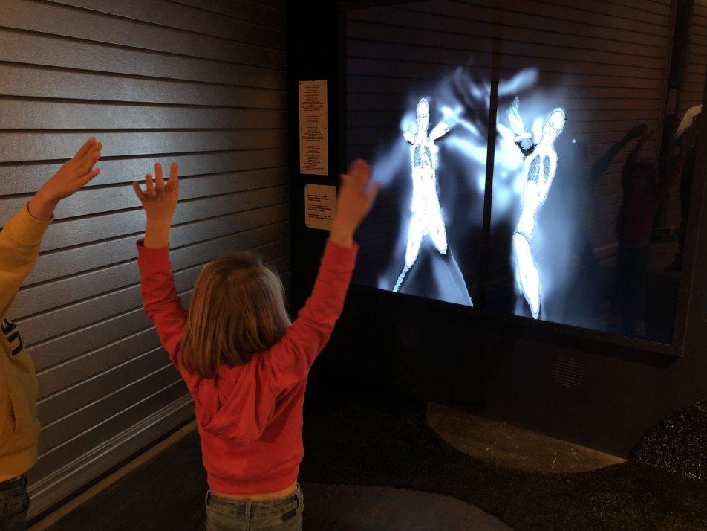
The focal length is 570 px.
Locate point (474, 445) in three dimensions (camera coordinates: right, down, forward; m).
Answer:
(0.70, 1.03, 3.30)

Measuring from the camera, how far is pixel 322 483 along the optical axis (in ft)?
9.62

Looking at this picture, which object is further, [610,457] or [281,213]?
[281,213]

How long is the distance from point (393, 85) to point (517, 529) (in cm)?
258

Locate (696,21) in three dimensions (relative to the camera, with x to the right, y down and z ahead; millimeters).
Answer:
(1574, -1120, 2651)

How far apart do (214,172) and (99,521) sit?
202 centimetres

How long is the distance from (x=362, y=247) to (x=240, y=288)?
2.55m

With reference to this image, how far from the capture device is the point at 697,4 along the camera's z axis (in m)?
2.64

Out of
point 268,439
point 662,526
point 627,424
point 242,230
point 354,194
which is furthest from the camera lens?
point 242,230

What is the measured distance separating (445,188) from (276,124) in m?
1.35

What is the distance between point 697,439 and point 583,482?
622mm

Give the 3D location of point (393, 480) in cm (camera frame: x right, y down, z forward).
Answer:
(21, 111, 296)

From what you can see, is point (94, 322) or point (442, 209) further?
point (442, 209)

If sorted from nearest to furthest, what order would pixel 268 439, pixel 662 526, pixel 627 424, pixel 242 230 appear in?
pixel 268 439 → pixel 662 526 → pixel 627 424 → pixel 242 230

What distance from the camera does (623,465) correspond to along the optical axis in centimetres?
310

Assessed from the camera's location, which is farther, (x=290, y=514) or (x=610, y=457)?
(x=610, y=457)

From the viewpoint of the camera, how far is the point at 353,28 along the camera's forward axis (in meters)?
3.69

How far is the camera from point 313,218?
4.14 m

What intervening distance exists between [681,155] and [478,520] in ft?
6.52

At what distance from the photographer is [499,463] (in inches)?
123

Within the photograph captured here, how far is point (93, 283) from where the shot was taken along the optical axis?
2892mm

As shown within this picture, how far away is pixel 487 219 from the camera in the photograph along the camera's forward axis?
11.0ft

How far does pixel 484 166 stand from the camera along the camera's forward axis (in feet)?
11.0
